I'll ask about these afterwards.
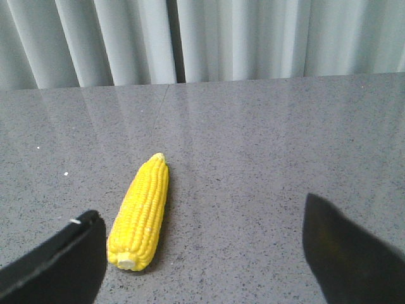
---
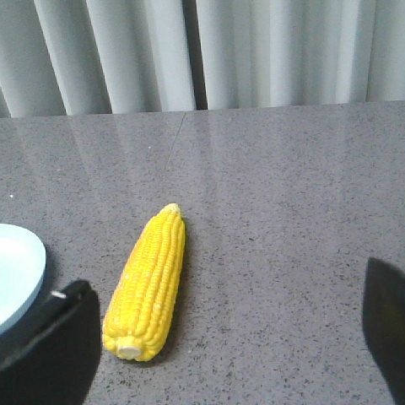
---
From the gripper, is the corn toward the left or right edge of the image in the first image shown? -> left
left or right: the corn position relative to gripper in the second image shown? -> left
